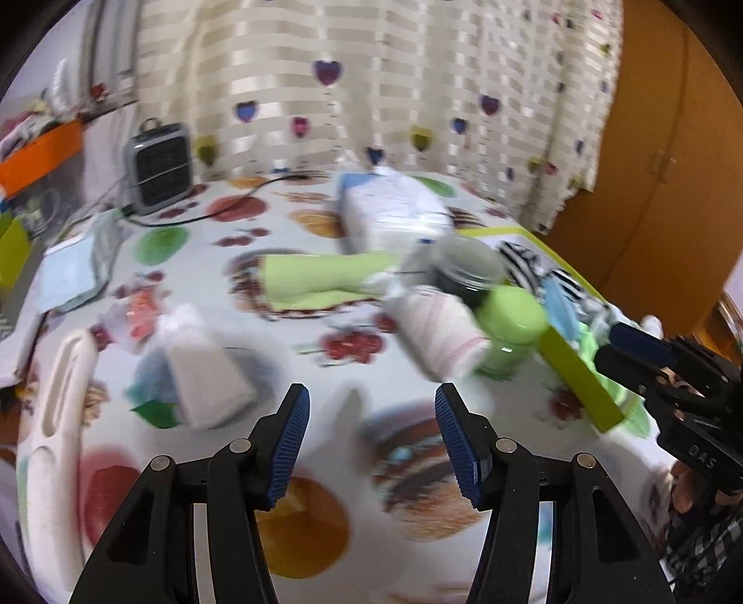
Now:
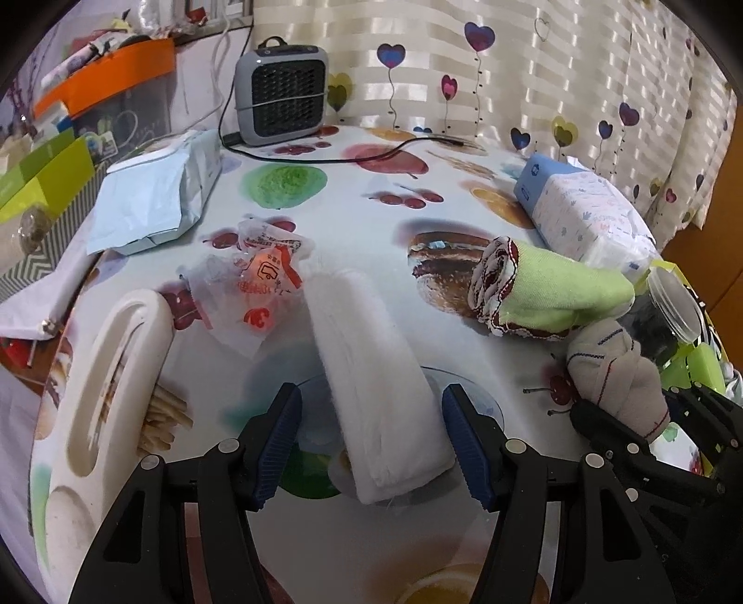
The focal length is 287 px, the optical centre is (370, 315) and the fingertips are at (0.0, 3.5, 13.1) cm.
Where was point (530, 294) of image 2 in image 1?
[277, 286]
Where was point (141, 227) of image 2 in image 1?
[72, 290]
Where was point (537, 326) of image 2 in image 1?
[302, 308]
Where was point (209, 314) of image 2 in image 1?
[116, 338]
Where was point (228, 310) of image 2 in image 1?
[124, 332]
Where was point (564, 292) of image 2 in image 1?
[304, 279]
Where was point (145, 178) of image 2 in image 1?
[70, 257]
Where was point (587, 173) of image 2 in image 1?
[383, 179]
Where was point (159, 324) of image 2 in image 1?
[88, 351]
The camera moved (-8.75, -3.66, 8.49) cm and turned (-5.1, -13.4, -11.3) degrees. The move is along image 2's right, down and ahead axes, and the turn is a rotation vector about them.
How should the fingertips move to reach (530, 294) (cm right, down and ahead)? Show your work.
Same point in image 1: (277, 286)
Lens distortion: too large to triangulate
Depth ≈ 11.9 cm
Right of the camera ≈ 7.5 cm
Down from the camera ≈ -1.0 cm
From the fingertips = (right, down, depth) - fingertips = (7.5, -1.0, 11.9) - (0.0, 3.5, 13.1) = (7.5, -4.5, -1.2) cm
Between the fingers? no
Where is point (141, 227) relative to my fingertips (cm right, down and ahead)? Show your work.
Same point in image 1: (72, 290)
Lens distortion: too large to triangulate
Depth ≈ 13.7 cm
Right of the camera ≈ -15.1 cm
Down from the camera ≈ -5.8 cm
From the fingertips = (right, down, depth) - fingertips = (-15.1, -5.8, 13.7) - (0.0, 3.5, 13.1) = (-15.1, -9.3, 0.6) cm
Between the fingers? no
